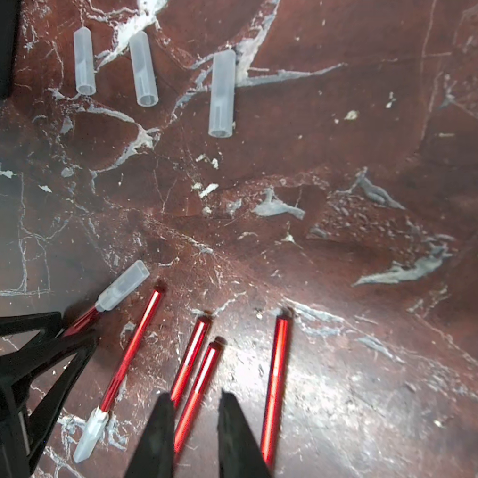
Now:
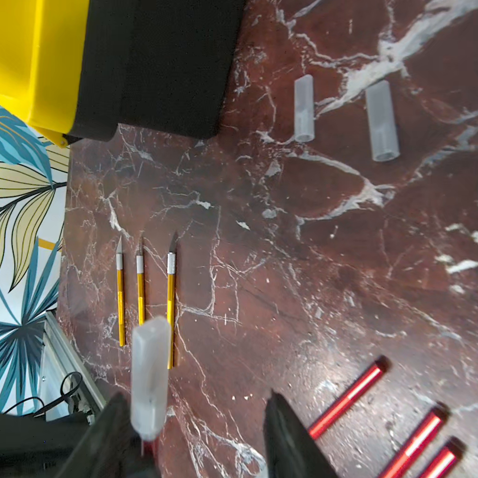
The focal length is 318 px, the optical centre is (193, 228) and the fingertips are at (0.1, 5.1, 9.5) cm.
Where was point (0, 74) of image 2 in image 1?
out of view
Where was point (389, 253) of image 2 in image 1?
[161, 190]
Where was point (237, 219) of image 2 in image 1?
[39, 184]
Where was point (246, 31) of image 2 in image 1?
out of view
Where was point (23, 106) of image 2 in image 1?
out of view
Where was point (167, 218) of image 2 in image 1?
out of view
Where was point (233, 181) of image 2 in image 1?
[32, 144]
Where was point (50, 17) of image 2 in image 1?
out of view
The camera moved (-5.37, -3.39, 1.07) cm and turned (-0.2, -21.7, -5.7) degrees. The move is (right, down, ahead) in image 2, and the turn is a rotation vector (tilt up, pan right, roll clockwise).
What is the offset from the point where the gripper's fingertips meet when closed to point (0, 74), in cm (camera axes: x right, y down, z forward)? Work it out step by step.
Match in image 1: out of view, so can't triangulate
Depth ~ 18.1 cm
Right of the camera ~ -11.0 cm
Down from the camera ~ -8.2 cm
Offset = (right, down, depth) - fingertips = (-11.0, -8.2, 18.1) - (0.1, 5.1, 9.5) = (-11.1, -13.3, 8.6) cm
Is that point where the fingertips would close? no
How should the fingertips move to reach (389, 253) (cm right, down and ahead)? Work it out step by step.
Match in image 1: (161, 190)
Lens distortion: small
Without the rotation = (161, 190) rotated by (0.2, 21.7, 5.7) degrees = (288, 191)
Parallax in x = 288 - 389 = -101 px
Pixels from centre = 288 - 193 = 95 px
Depth = (focal length * move right - pixels from centre * move ahead) / parallax = (318 * (-5.37) - 95 * 1.07) / (-101) = (-1707.66 - 101.65) / (-101) = -1809.31 / (-101) = 17.9 cm
Right of the camera = (x - centre x) * depth / focal length = (389 - 193) * 17.9 / 318 = 11.0 cm
Down from the camera = (y - centre y) * depth / focal length = (253 - 228) * 17.9 / 318 = 1.4 cm
Offset = (right, down, depth) - fingertips = (11.0, 1.4, 17.9) - (0.1, 5.1, 9.5) = (10.9, -3.7, 8.4) cm
Is that point where the fingertips would close? no
